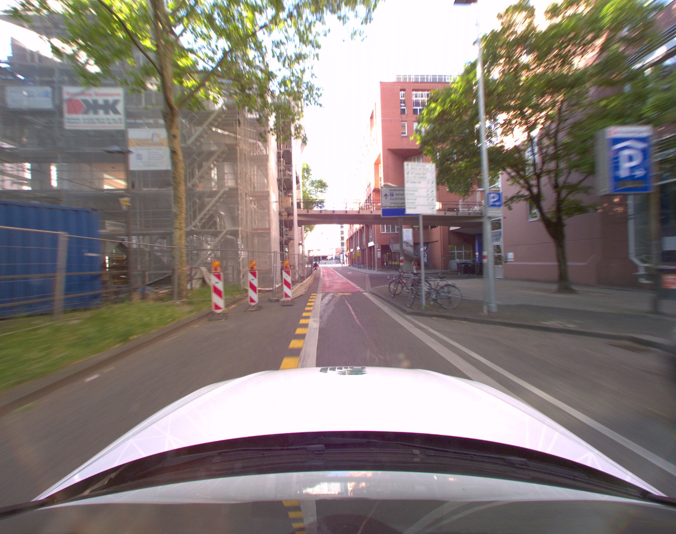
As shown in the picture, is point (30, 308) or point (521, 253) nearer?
point (30, 308)

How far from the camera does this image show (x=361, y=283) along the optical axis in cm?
1981

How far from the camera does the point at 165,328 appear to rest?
20.7ft

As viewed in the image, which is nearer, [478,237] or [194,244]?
[194,244]

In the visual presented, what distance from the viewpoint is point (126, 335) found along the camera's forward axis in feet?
17.4

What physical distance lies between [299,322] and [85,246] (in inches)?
229

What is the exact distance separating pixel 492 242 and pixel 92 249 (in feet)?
69.4

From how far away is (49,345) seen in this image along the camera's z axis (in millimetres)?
4459

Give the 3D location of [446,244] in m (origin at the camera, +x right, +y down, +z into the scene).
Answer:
(12.88, -2.62, 33.21)

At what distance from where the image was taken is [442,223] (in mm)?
24679

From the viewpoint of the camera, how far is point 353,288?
16.4 meters

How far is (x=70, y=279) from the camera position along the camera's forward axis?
7041mm

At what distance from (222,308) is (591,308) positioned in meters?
10.2

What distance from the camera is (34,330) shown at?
4.77 metres

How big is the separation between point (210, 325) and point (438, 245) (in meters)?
31.6

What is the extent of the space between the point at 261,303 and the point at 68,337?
5985mm

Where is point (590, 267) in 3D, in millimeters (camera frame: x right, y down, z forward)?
(11179, 2, 12410)

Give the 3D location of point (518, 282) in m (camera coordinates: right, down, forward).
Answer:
(10.20, 0.88, 15.83)

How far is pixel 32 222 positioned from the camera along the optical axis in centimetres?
649

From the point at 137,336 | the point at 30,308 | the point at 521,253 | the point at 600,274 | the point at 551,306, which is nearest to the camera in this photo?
the point at 137,336

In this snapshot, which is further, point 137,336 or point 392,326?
point 392,326

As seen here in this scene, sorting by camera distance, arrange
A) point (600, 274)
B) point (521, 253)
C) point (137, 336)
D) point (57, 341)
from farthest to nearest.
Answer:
point (521, 253) > point (600, 274) > point (137, 336) > point (57, 341)

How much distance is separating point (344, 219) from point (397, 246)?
14.7 m
